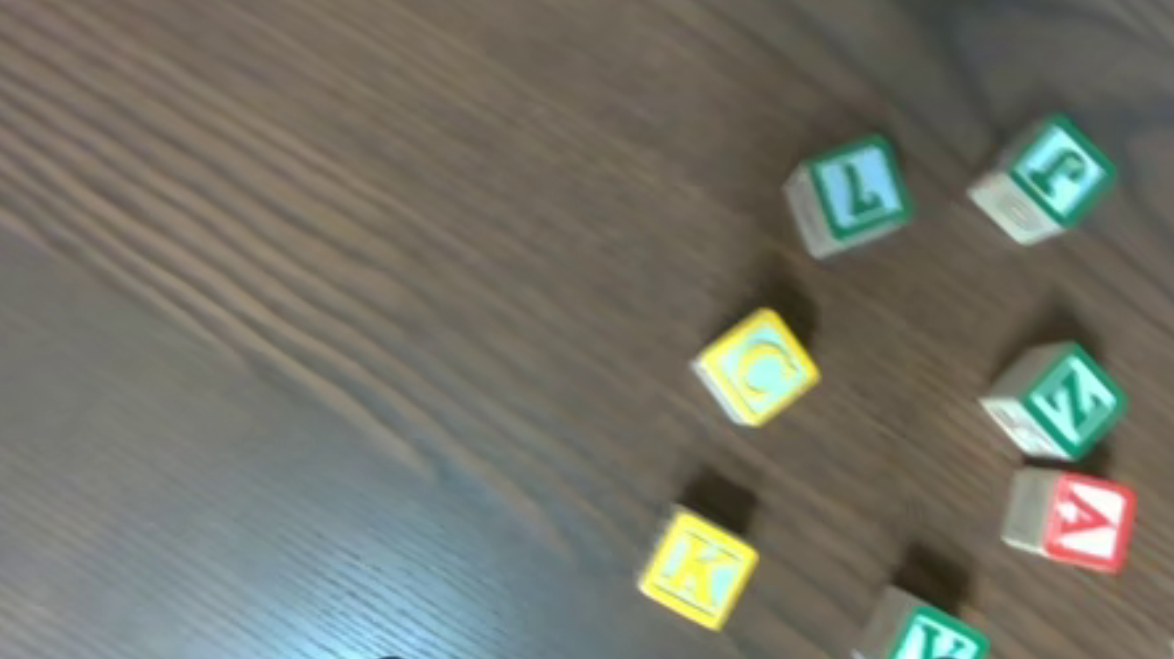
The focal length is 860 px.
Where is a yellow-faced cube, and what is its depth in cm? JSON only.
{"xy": [755, 368], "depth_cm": 28.7}
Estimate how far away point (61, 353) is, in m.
0.299
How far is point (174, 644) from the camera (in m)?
0.300
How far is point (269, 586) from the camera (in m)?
0.303
